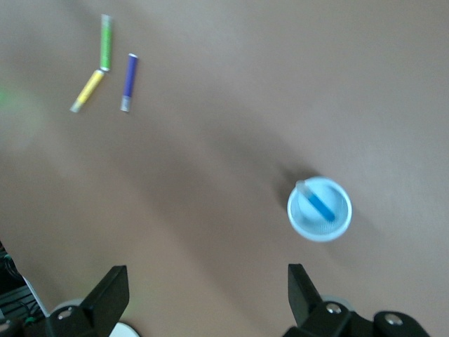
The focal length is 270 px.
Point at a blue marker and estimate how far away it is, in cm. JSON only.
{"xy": [131, 57], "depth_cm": 62.5}
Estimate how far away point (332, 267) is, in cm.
47.7
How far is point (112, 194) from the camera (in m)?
0.664
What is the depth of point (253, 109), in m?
0.528
